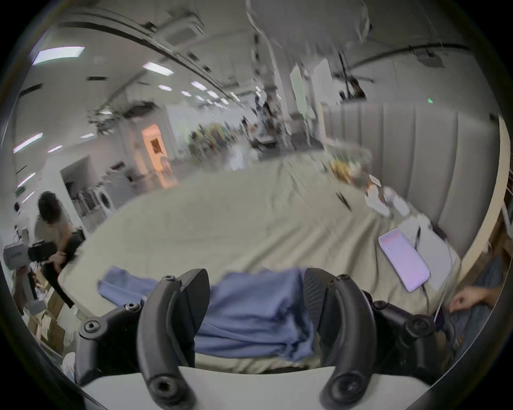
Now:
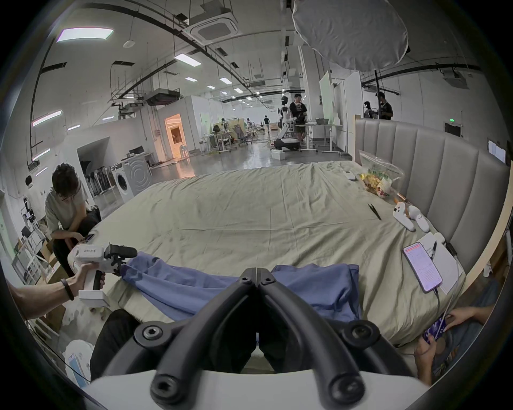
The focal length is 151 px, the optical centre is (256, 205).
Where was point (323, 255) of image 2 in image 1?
[278, 257]
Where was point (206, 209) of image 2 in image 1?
[173, 219]
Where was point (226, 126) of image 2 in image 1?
[203, 131]
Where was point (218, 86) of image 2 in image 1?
[192, 91]
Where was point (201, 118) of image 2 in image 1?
[178, 126]
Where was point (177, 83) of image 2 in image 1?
[151, 93]
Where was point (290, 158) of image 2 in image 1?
[268, 157]
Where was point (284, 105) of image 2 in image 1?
[257, 104]
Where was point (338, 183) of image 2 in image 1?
[305, 175]
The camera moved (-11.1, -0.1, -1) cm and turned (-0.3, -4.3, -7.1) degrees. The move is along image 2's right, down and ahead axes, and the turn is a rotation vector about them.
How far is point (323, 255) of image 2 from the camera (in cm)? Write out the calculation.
Same point in image 1: (278, 257)
Lens distortion: too large to triangulate
Depth ≈ 36.8 cm
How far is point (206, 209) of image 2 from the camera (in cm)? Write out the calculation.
Same point in image 1: (173, 219)
Lens distortion: too large to triangulate
Depth ≈ 67.3 cm
